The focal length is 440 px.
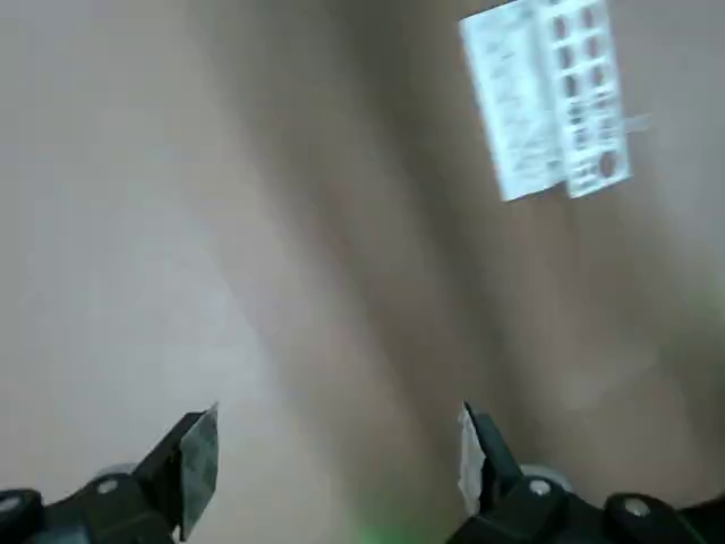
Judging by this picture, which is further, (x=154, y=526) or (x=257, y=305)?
(x=257, y=305)

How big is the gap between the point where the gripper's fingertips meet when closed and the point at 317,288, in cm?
38.3

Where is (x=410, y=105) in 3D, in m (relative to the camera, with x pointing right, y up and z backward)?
(0.054, 0.200, -0.510)

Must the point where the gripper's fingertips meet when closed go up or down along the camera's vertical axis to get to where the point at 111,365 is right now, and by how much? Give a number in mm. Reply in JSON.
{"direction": "down", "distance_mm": 49}

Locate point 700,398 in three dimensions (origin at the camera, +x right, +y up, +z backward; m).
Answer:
(0.558, -0.199, -0.723)

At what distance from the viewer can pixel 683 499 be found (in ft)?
2.519

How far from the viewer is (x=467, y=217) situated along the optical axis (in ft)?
1.828

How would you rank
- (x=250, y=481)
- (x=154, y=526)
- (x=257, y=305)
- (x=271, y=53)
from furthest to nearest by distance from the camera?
(x=250, y=481) > (x=257, y=305) > (x=271, y=53) > (x=154, y=526)

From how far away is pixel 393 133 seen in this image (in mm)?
513

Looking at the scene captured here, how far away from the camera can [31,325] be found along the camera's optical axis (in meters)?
0.472

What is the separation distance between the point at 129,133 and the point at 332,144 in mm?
212

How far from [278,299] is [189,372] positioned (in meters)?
0.136

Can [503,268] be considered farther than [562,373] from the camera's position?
No

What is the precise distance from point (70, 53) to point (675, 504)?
3.584ft

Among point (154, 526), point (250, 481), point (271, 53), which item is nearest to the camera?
point (154, 526)

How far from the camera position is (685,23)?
0.566 metres

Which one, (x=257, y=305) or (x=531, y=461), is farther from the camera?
(x=531, y=461)

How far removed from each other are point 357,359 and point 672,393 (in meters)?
0.533

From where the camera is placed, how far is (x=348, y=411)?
0.581m

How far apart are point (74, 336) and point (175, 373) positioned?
115 mm

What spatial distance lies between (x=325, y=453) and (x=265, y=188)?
35.4 cm

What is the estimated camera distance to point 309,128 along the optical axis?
0.491 m

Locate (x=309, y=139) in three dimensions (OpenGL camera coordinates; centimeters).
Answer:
(-6.2, 15.5, -49.4)

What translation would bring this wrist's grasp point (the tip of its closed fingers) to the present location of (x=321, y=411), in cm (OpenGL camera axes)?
(-4.8, -12.4, -41.7)

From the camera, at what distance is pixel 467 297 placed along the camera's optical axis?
0.583 m

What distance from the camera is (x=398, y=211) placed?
1.756 feet

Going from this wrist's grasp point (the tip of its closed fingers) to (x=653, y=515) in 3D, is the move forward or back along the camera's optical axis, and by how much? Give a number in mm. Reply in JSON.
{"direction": "back", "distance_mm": 71}
